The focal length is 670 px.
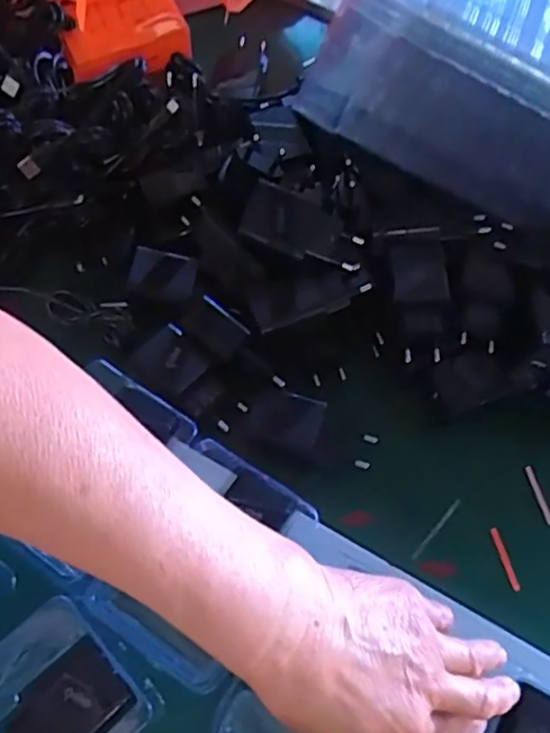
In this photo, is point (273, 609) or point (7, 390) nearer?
point (7, 390)

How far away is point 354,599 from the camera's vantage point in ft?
0.96

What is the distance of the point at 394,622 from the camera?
297mm

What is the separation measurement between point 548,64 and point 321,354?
214 millimetres

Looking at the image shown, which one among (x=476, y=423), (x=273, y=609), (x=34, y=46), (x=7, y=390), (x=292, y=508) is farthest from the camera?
(x=34, y=46)

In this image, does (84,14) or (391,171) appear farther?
(84,14)

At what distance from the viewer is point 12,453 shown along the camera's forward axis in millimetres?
224

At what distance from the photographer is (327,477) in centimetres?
42.4

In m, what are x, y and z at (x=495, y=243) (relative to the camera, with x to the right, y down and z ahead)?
(0.151, -0.084, 0.469)

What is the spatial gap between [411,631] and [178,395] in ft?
0.70

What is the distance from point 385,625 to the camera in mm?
294

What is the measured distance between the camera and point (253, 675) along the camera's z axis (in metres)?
0.26

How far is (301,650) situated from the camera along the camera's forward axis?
26.2 cm

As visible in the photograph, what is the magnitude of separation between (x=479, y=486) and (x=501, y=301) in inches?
4.83

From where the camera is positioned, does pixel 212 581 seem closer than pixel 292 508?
Yes

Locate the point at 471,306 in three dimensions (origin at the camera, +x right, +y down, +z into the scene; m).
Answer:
(0.128, -0.039, 0.444)

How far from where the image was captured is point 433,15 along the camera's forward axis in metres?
0.39

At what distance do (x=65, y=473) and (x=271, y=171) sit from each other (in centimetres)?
28.0

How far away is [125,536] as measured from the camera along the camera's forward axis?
0.24 meters

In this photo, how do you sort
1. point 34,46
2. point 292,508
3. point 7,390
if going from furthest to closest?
point 34,46
point 292,508
point 7,390

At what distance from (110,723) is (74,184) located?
353 mm

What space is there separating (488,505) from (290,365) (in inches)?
6.21

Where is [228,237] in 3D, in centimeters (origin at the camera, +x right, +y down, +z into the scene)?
(-3.2, -8.9, 47.2)
